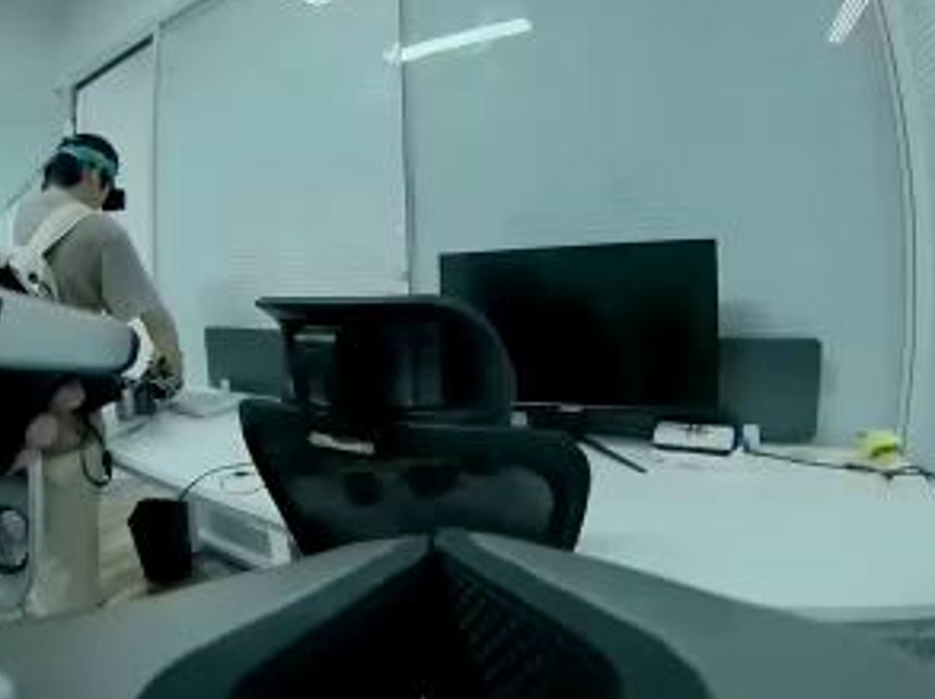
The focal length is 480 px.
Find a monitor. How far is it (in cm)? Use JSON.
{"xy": [582, 317], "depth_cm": 101.0}
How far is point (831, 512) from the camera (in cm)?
63.2
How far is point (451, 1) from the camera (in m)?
1.272
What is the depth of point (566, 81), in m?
1.140
